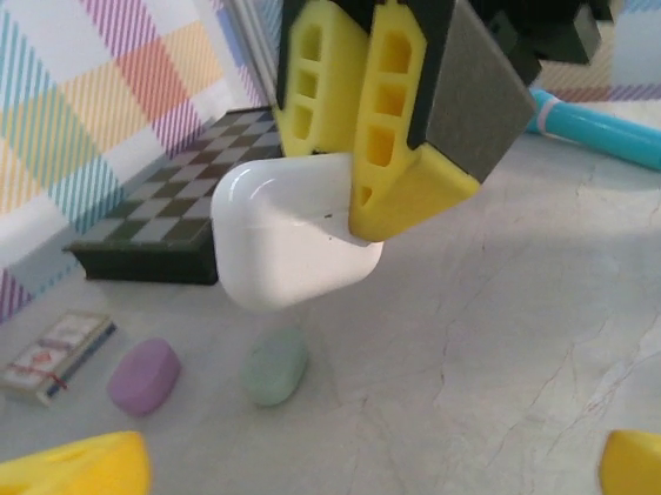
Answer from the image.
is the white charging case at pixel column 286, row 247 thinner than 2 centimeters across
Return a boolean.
false
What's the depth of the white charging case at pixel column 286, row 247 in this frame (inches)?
5.0
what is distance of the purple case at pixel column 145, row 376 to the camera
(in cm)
33.7
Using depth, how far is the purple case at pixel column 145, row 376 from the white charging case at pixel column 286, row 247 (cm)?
26.6
